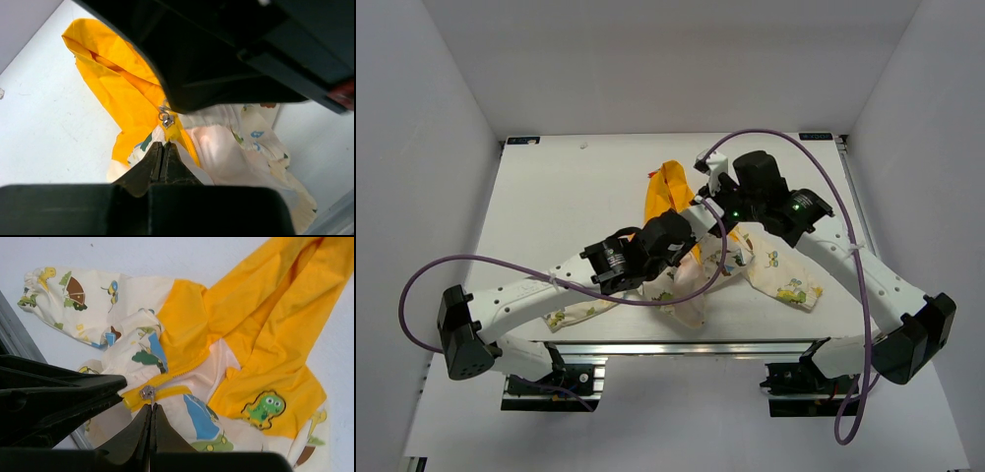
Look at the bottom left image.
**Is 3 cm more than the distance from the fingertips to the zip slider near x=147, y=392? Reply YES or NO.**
YES

